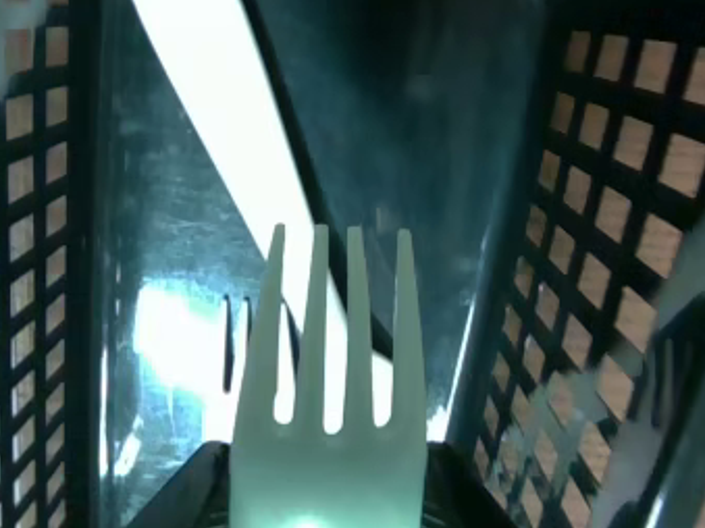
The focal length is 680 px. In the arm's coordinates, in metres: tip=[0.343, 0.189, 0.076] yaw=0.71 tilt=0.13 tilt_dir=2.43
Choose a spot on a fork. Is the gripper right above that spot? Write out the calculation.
Fork: at (323, 487)
Spot straight below the gripper: (319, 494)
Gap right in the picture ≈ 0.001 m
Gap up in the picture ≈ 0.006 m
Picture right, in the arm's axes = (cos(yaw), sin(yaw)) = (cos(0.71), sin(0.71)) = (0.758, 0.652)
Picture up, in the arm's axes = (-sin(yaw), cos(yaw)) = (-0.652, 0.758)
Move = gap right · picture right + gap up · picture up = 0.001 · (0.758, 0.652) + 0.006 · (-0.652, 0.758) = (-0.003, 0.005) m
New position = tip + move = (0.343, 0.189) + (-0.003, 0.005) = (0.340, 0.194) m
Distance to move = √((-0.003)² + 0.005²) = 0.006 m
Lined up (within 0.02 m)? 0.006 < 0.02, so yes
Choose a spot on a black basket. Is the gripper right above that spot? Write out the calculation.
Black basket: at (579, 48)
Spot straight below the gripper: (319, 494)
Gap right in the picture ≈ 0.052 m
Gap up in the picture ≈ 0.059 m
Picture right, in the arm's axes = (cos(yaw), sin(yaw)) = (cos(0.71), sin(0.71)) = (0.758, 0.652)
Picture up, in the arm's axes = (-sin(yaw), cos(yaw)) = (-0.652, 0.758)
Move = gap right · picture right + gap up · picture up = 0.052 · (0.758, 0.652) + 0.059 · (-0.652, 0.758) = (0.001, 0.079) m
New position = tip + move = (0.343, 0.189) + (0.001, 0.079) = (0.344, 0.268) m
Distance to move = √(0.001² + 0.079²) = 0.079 m
Lined up (within 0.02 m)? 0.079 ≥ 0.02, so no
